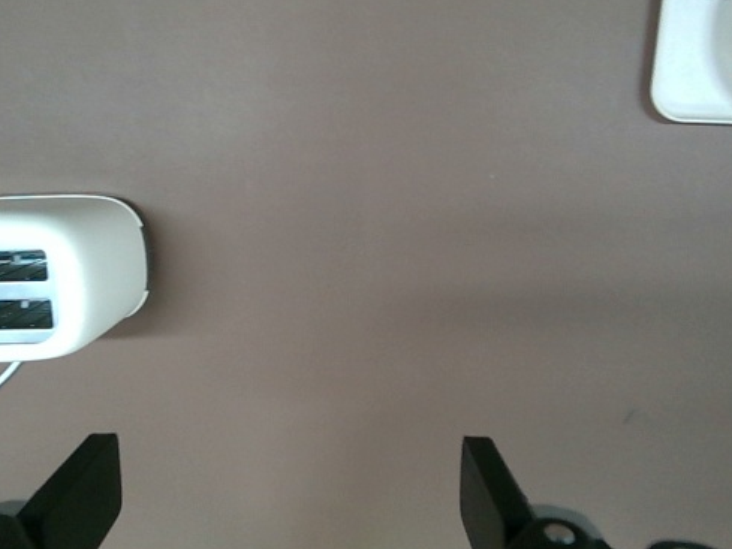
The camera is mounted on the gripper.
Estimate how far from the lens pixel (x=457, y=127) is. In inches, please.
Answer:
23.8
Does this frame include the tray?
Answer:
yes
